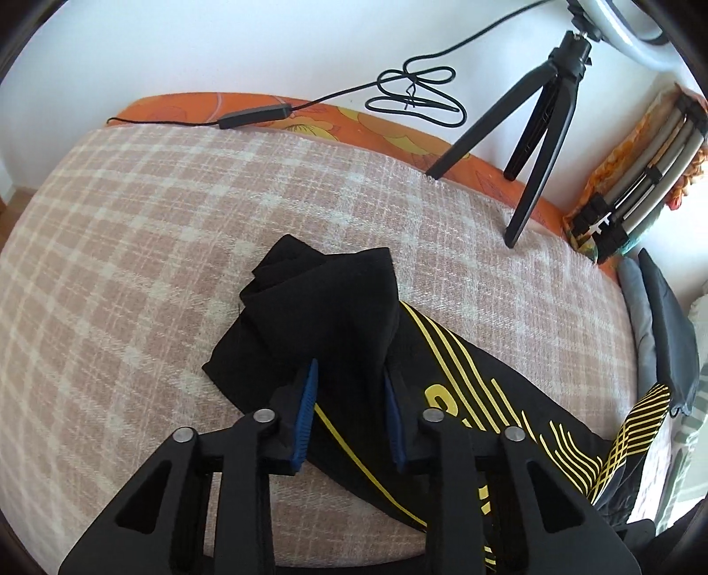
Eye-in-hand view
What's the camera's distance to the plaid-covered bed at x=177, y=221?
The plaid-covered bed at x=177, y=221 sits 145 mm from the camera.

is the surface at x=204, y=273 behind the black tripod at x=540, y=119 depth-wise
Yes or no?
No

Estimate how far from the lens the surface at x=520, y=315 is.
Seen from the camera, the surface at x=520, y=315 lies at a depth of 171 mm.

How far away from the viewer does the surface at x=118, y=344 sit?
Seen from the camera, the surface at x=118, y=344 lies at a depth of 107 mm.

i need the depth for the surface at x=482, y=230
The distance between the lens and the surface at x=482, y=230 is 198 mm.

What's the z-distance of the surface at x=488, y=412 from the camera?
The distance between the camera and the surface at x=488, y=412 comes out to 125 mm.

Tell me the distance from the viewpoint to the surface at x=258, y=362.
The surface at x=258, y=362 sits 119 mm from the camera.

